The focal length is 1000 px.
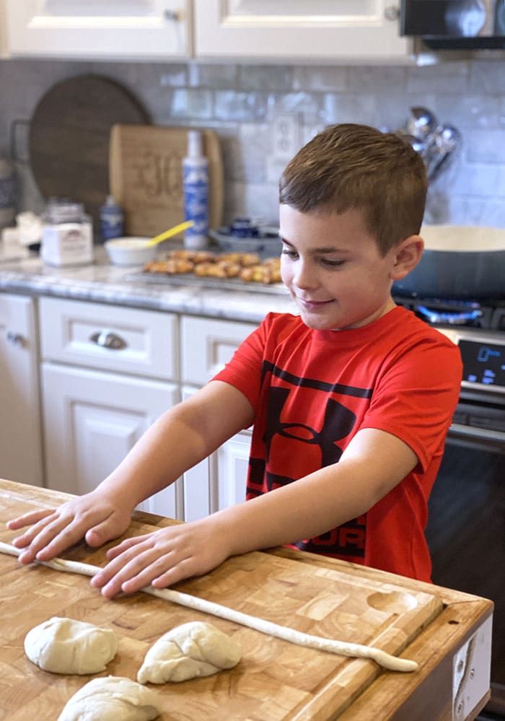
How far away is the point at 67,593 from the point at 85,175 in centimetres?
224

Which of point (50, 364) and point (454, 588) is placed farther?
point (50, 364)

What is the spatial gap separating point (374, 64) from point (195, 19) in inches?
17.9

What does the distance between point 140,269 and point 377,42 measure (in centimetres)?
80

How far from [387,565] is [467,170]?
4.86 feet

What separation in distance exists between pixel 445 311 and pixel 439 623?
1161 millimetres

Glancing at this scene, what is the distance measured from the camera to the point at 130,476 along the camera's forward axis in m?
1.12

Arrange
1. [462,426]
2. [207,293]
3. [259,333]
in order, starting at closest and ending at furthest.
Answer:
[259,333]
[462,426]
[207,293]

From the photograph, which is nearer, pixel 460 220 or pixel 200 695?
pixel 200 695

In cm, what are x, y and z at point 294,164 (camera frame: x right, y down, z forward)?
(5, -22, 114)

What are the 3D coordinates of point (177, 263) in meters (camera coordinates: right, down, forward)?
(-0.18, -0.23, 2.36)

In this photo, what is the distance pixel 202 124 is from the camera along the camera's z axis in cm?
277

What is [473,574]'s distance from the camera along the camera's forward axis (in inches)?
75.4

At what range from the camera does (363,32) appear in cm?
213

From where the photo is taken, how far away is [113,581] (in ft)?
2.88

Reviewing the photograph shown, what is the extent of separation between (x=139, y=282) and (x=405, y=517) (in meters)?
1.29

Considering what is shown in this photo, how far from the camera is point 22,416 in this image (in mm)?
2537

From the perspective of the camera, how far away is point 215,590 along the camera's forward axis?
0.88 meters

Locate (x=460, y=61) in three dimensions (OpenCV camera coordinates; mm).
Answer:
(495, -711, 2367)

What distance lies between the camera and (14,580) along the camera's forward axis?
0.91m

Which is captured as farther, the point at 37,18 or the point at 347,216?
the point at 37,18

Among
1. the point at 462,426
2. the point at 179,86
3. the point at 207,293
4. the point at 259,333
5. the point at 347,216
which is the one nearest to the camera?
the point at 347,216

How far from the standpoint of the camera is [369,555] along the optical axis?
1156 millimetres
